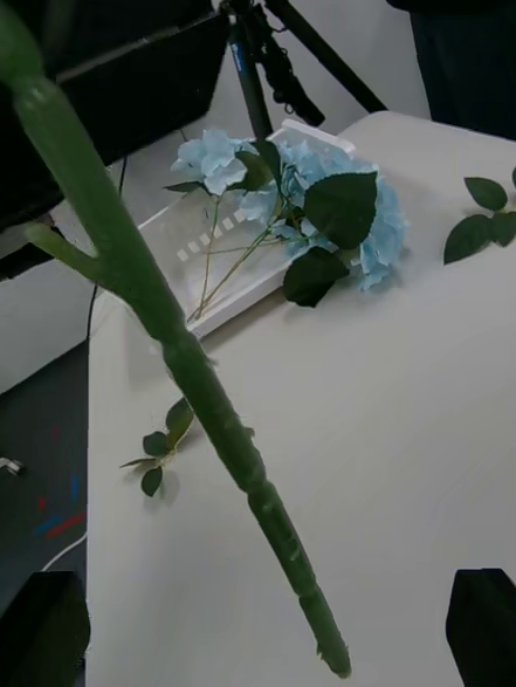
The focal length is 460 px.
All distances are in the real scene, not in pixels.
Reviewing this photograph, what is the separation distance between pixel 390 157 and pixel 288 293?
356 millimetres

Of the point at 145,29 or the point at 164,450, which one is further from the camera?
the point at 164,450

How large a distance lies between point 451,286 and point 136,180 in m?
1.896

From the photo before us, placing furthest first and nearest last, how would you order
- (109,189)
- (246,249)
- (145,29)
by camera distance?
(246,249) > (145,29) > (109,189)

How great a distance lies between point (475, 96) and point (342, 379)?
0.993 metres

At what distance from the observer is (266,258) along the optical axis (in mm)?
736

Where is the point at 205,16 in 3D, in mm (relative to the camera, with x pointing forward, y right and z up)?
(103, -12, 73)

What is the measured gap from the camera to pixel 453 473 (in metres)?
0.367

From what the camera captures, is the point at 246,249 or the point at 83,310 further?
the point at 83,310

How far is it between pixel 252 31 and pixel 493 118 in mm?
619

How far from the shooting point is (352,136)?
915mm

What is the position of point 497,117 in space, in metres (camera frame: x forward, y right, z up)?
(1.125, 0.583, 0.549)

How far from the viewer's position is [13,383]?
2667mm

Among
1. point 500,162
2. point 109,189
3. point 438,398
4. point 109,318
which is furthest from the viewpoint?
point 109,318

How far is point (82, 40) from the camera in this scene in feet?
0.308

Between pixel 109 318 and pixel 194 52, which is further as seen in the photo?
pixel 109 318

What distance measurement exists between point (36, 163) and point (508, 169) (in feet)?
2.152

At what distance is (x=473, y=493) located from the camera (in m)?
0.349

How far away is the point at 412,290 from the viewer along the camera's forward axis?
53.5cm

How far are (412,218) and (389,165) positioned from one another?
0.589 ft

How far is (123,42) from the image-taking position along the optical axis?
0.322 feet

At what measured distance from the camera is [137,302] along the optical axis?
0.212 feet

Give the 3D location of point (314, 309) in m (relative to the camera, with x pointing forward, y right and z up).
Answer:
(0.600, 0.073, 0.044)
